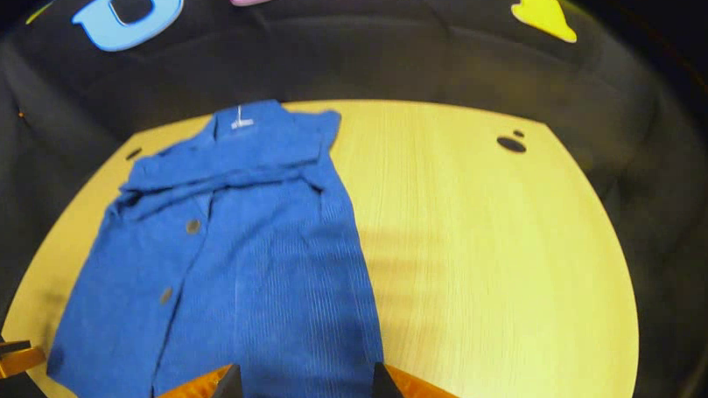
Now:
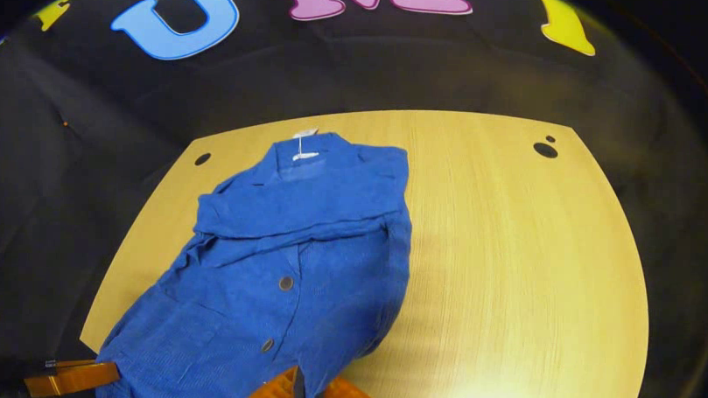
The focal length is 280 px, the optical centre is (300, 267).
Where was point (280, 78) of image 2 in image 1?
[218, 66]
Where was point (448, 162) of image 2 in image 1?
[389, 150]
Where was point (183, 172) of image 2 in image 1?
[115, 167]
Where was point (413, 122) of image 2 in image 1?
[358, 111]
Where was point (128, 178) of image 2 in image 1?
[69, 172]
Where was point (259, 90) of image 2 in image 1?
[197, 80]
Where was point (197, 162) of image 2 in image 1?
[129, 156]
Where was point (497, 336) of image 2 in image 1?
[437, 371]
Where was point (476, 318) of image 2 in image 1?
[405, 345]
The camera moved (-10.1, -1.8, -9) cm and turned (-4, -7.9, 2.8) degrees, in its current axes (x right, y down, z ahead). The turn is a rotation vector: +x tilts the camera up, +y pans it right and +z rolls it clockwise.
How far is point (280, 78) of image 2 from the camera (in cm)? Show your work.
In image 1: (218, 66)
Lens distortion: too large to triangulate
Depth ≈ 53.5 cm
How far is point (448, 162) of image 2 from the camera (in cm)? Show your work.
In image 1: (389, 150)
Lens distortion: too large to triangulate
Depth ≈ 45.1 cm
